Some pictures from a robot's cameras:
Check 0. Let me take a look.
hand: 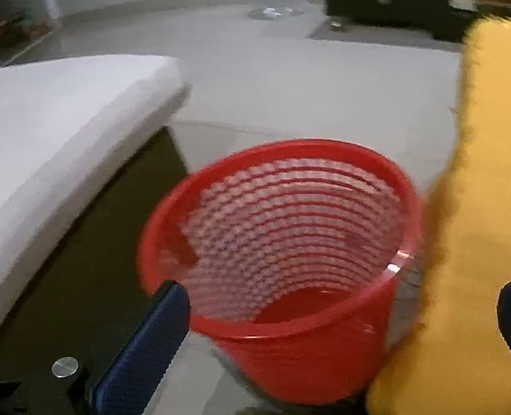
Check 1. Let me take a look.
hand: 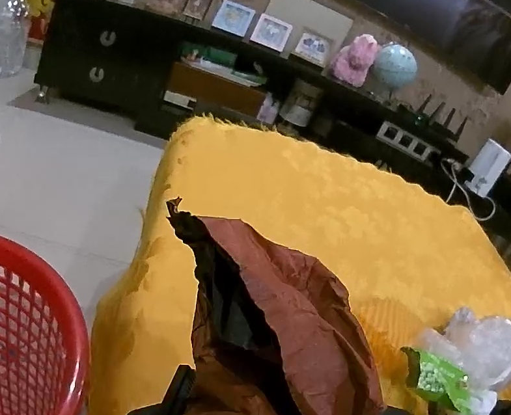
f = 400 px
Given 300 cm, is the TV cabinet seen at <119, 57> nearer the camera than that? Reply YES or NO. YES
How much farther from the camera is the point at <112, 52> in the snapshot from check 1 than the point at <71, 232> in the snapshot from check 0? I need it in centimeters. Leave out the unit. 81.7
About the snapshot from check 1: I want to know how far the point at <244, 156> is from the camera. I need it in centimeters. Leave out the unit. 53.3
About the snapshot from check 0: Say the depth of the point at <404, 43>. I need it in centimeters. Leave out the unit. 133.4
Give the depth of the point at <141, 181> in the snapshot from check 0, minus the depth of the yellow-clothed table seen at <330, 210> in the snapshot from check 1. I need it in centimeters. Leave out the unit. 8.4
